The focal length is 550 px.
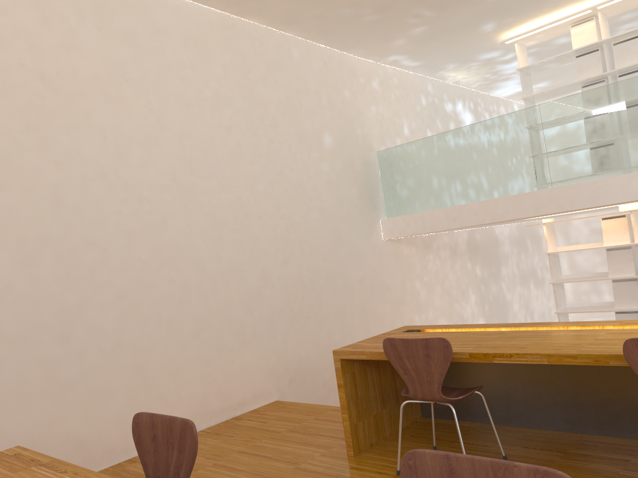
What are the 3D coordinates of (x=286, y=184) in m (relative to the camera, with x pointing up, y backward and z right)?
(0.50, -5.08, -0.30)

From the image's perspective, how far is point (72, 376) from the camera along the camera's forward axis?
3.47 metres

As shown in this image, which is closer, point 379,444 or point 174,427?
point 174,427

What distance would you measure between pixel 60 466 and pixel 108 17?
3279 mm

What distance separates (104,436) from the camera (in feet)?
11.7

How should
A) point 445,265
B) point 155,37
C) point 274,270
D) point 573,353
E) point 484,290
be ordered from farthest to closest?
point 484,290
point 445,265
point 274,270
point 155,37
point 573,353

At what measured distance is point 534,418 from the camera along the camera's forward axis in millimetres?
3151

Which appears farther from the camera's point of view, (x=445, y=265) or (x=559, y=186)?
(x=445, y=265)

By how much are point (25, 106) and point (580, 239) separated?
9072 mm

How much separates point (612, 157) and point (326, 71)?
283 cm

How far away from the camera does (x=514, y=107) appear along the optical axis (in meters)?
9.34

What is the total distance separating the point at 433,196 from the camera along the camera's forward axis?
18.9 feet

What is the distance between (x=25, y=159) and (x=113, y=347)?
4.35 feet

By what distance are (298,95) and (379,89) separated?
4.70 feet

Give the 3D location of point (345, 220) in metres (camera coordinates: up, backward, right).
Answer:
(0.19, -5.65, 0.27)

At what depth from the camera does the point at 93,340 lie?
142 inches

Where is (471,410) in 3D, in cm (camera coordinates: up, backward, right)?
(-106, -341, 94)

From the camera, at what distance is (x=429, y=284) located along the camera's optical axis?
6669 mm

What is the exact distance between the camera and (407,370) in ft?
8.92

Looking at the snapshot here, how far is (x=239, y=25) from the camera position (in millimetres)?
4909

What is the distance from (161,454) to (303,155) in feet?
12.4

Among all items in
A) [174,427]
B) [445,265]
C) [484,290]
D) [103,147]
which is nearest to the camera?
[174,427]

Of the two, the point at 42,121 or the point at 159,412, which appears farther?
the point at 159,412
